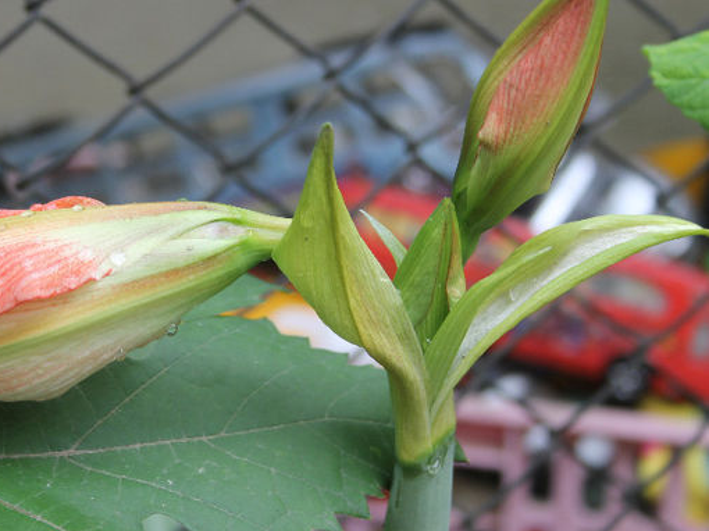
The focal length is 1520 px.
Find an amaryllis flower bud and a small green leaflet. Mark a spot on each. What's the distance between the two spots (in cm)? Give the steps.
Amaryllis flower bud: at (27, 298), depth ≈ 25.2 cm
Small green leaflet: at (537, 285), depth ≈ 26.8 cm
Offset across the image ≈ 8.8 cm
Depth offset = 26.8 − 25.2 = 1.6 cm
Total distance = √(offset across the image² + depth offset²) = √(8.8² + 1.6²) = 8.9 cm
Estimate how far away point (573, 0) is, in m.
0.266
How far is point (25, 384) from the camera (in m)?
0.262
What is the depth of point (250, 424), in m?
0.302
